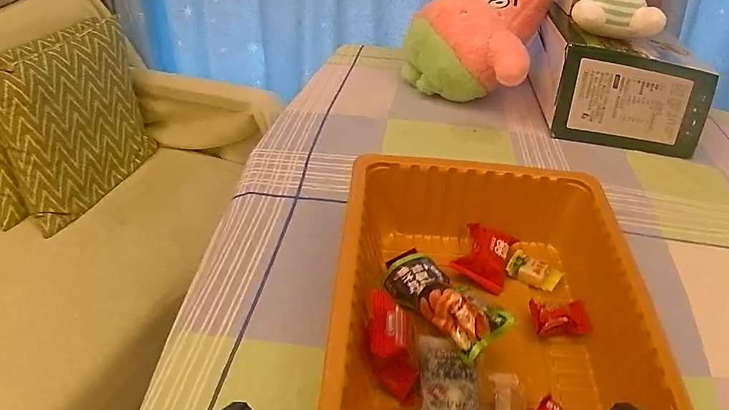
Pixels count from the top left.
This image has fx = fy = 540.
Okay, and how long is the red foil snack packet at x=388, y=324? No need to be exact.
7cm end to end.

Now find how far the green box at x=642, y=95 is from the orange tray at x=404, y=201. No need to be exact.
Just about 35cm.

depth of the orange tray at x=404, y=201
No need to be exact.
Looks like 46cm.

